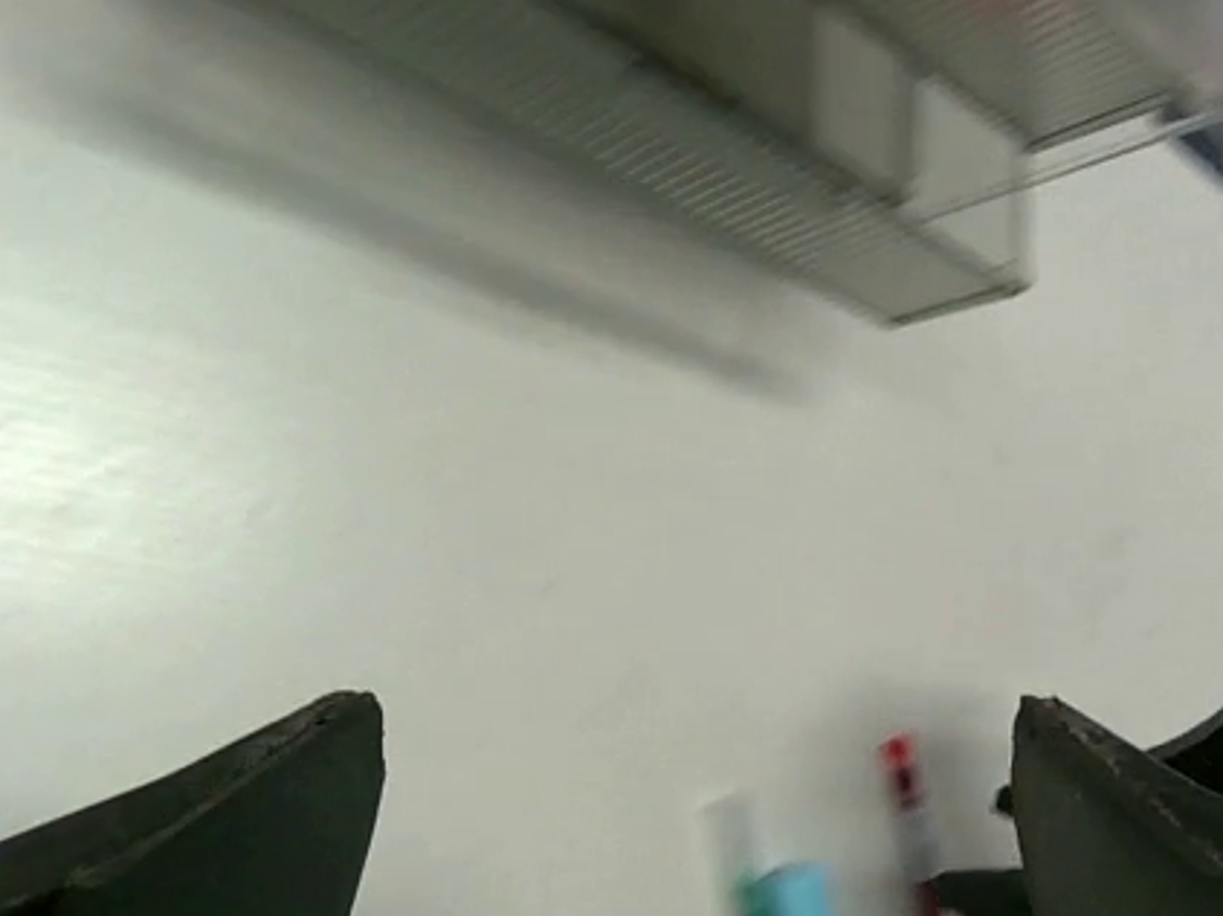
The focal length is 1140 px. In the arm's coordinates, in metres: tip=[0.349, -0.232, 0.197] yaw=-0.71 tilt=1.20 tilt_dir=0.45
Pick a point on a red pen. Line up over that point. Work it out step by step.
Red pen: at (917, 842)
Spot straight below the gripper: (178, 735)
Gap right in the picture ~ 0.287 m
Gap up in the picture ~ -0.039 m
Picture right, in the arm's axes = (cos(yaw), sin(yaw)) = (cos(-0.71), sin(-0.71)) = (0.758, -0.652)
Picture up, in the arm's axes = (-sin(yaw), cos(yaw)) = (0.652, 0.758)
Move = gap right * picture right + gap up * picture up = 0.287 * (0.758, -0.652) + (-0.039) * (0.652, 0.758) = (0.192, -0.217) m
Target = tip + move = (0.349, -0.232) + (0.192, -0.217) = (0.541, -0.449) m
Distance to move = sqrt(0.192**2 + (-0.217)**2) = 0.290 m
Lined up before the move (within 0.02 m)? 0.290 >= 0.02, so no
